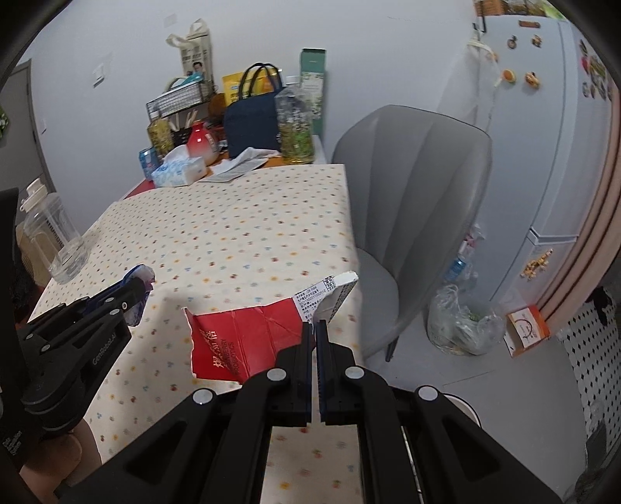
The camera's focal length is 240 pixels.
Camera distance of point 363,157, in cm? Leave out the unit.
62.6

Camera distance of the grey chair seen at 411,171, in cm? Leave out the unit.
54.5

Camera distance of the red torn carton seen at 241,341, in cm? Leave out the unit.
13.1

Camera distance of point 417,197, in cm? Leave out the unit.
53.4

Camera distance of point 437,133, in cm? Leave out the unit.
45.4

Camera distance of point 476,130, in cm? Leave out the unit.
36.2

